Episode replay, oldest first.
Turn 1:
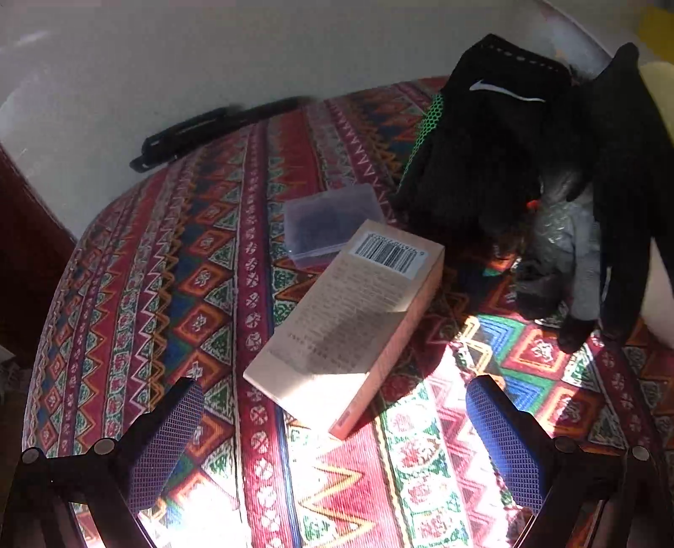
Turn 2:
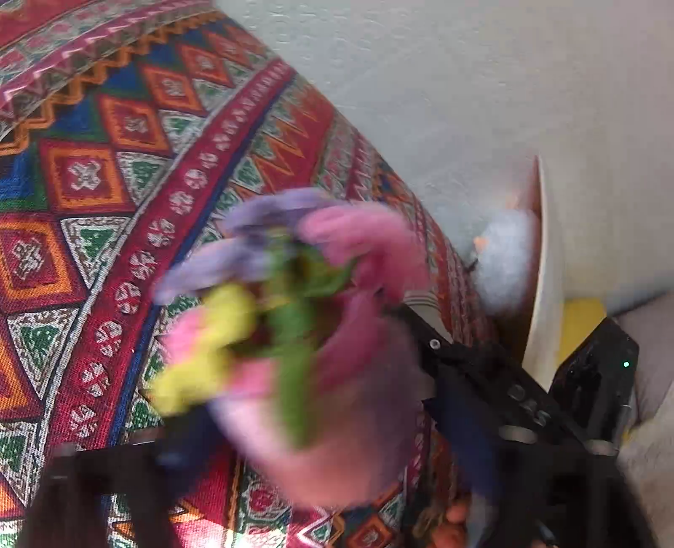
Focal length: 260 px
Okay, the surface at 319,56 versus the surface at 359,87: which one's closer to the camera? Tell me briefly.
The surface at 319,56 is closest.
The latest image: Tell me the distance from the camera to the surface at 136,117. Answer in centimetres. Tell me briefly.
Estimated at 9.6 cm.
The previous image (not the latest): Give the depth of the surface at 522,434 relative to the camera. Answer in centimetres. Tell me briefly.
Its depth is about 5.4 cm.
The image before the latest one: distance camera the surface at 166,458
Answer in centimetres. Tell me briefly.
It's roughly 5.3 cm from the lens.
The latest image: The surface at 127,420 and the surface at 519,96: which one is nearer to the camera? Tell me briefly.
The closer one is the surface at 127,420.
